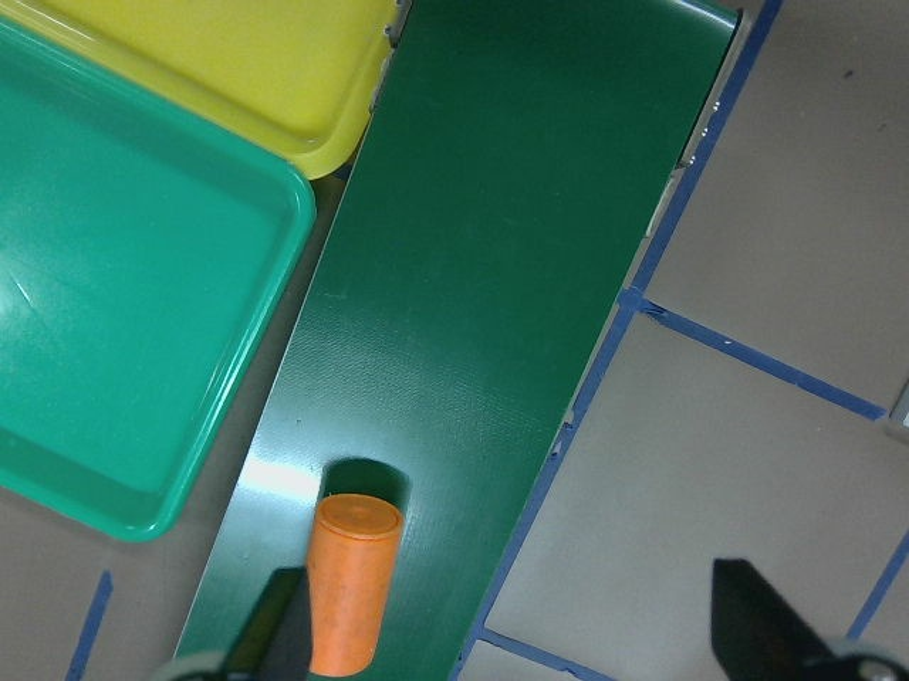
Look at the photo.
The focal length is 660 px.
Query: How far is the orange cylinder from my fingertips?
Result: 18.7 cm
